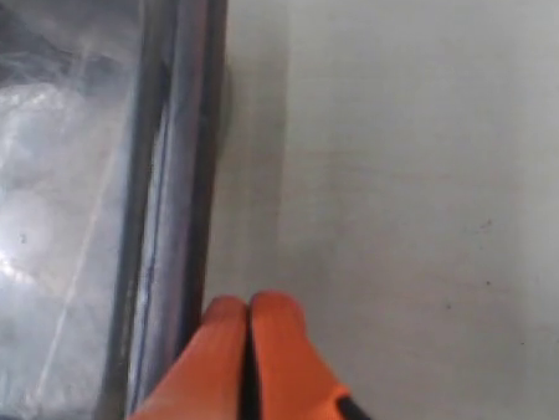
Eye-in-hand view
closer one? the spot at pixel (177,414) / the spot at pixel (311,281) the spot at pixel (177,414)
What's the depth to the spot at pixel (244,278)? around 189 mm
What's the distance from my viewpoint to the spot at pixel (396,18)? around 177 mm
